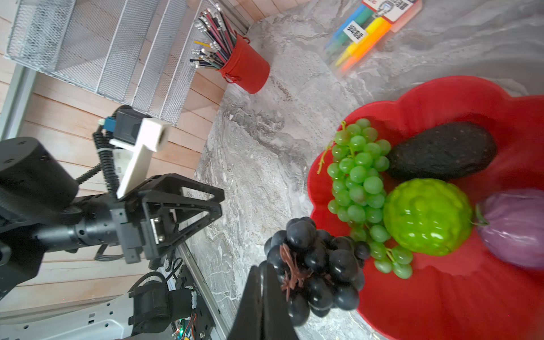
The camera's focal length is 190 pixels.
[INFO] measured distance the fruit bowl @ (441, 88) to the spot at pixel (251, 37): 0.56 m
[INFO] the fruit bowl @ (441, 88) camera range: 0.21 m
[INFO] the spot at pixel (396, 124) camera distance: 0.25 m
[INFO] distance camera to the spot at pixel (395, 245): 0.23 m
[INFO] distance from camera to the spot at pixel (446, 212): 0.17 m
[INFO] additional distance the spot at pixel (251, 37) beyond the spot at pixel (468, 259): 0.42 m
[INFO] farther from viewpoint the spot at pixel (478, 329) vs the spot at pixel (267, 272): the spot at pixel (478, 329)
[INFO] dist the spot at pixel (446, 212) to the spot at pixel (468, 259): 0.08 m
